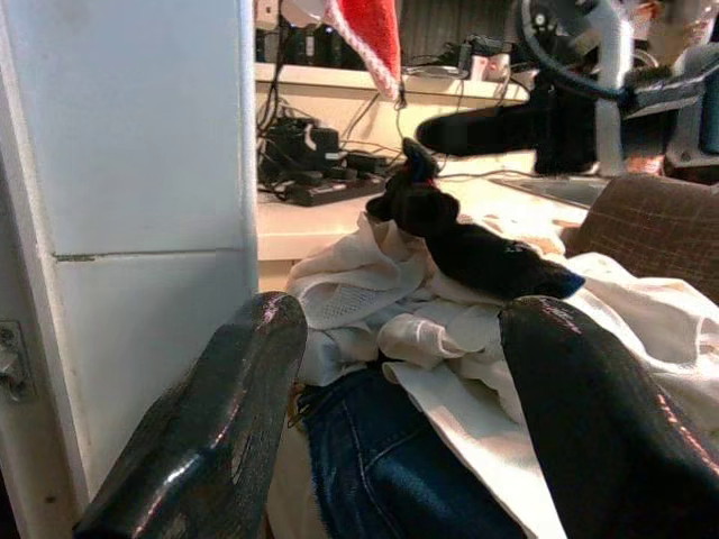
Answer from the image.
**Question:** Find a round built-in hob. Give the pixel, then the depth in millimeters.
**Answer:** I can't see the round built-in hob here.

